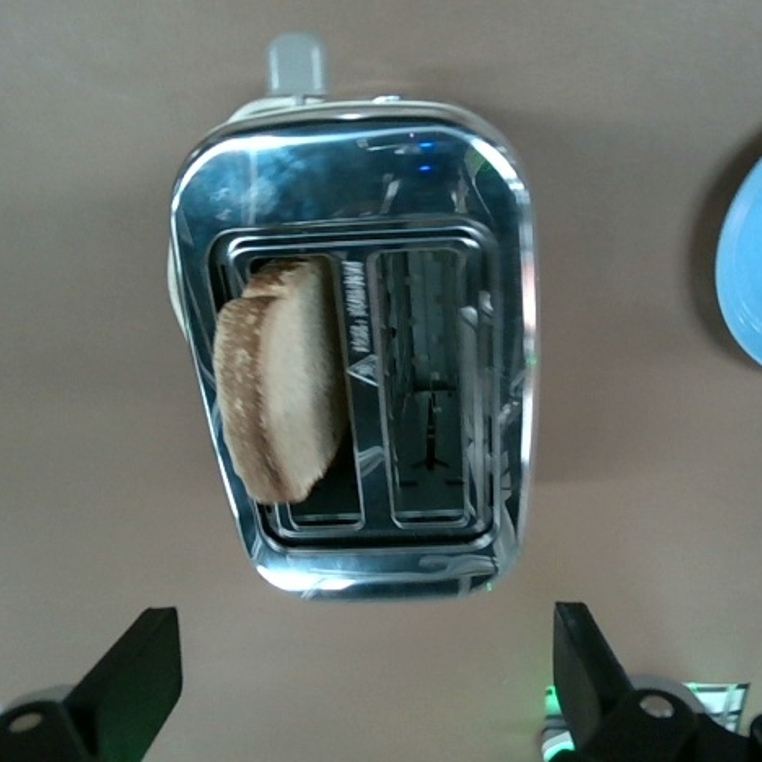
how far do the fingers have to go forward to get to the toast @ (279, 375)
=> 96 millimetres in the pointing direction.
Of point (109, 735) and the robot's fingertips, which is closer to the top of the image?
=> The robot's fingertips are closer to the top edge than point (109, 735).
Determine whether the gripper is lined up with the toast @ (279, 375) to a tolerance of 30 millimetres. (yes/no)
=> No.
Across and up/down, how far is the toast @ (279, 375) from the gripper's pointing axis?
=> It's 43 millimetres left and 55 millimetres up in the gripper's frame.
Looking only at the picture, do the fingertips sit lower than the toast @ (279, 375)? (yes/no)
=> Yes.
